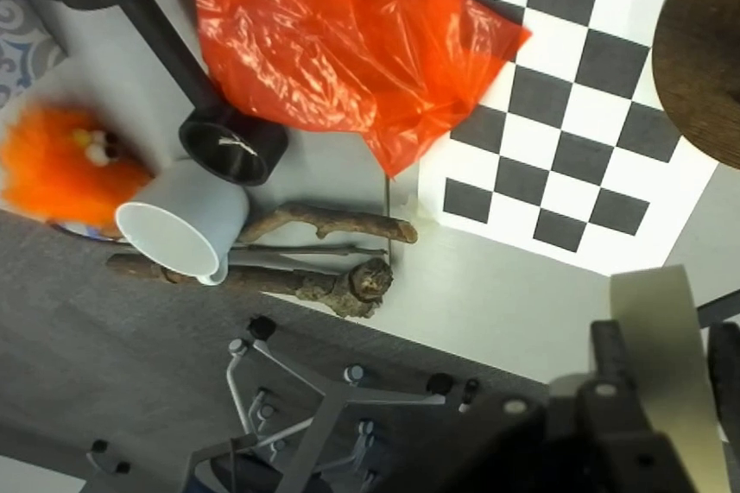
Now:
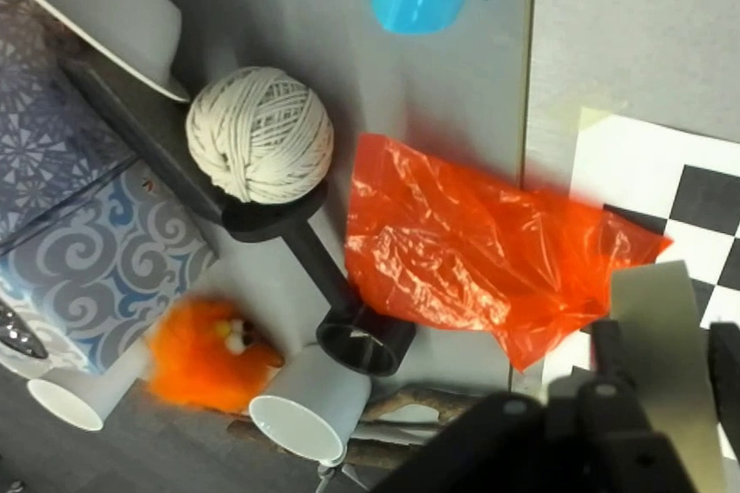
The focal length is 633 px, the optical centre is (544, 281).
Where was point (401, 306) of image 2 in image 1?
[266, 104]
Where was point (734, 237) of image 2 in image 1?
[587, 28]
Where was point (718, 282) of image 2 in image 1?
[576, 80]
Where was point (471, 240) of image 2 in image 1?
[329, 25]
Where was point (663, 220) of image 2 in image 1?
[521, 8]
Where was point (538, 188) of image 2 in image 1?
out of view
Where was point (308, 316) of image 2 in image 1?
[172, 120]
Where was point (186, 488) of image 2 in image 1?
[89, 369]
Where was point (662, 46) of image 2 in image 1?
out of view
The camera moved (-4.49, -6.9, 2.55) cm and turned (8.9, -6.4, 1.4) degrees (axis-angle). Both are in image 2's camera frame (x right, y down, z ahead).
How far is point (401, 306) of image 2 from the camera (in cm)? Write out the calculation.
Match in image 1: (266, 104)
Lens distortion: small
Without the rotation = (266, 104) rotated by (-8.9, 6.4, -1.4) degrees = (351, 217)
Disparity in y = 217 - 306 = -89 px
Pixels from centre = 217 - 281 = -64 px
Depth = (focal length * move down - pixels from centre * move ahead) / disparity = (633 * (-6.9) - (-64) * 2.55) / (-89) = (-4367.7 - (-163.2)) / (-89) = -4204.5 / (-89) = 47.2 cm
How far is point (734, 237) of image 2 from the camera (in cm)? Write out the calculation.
Match in image 1: (587, 28)
Lens distortion: small
Without the rotation = (587, 28) rotated by (-8.9, 6.4, -1.4) degrees = (650, 132)
Disparity in y = 132 - 237 = -105 px
Pixels from centre = 132 - 281 = -149 px
Depth = (focal length * move down - pixels from centre * move ahead) / disparity = (633 * (-6.9) - (-149) * 2.55) / (-105) = (-4367.7 - (-379.95)) / (-105) = -3987.75 / (-105) = 38.0 cm
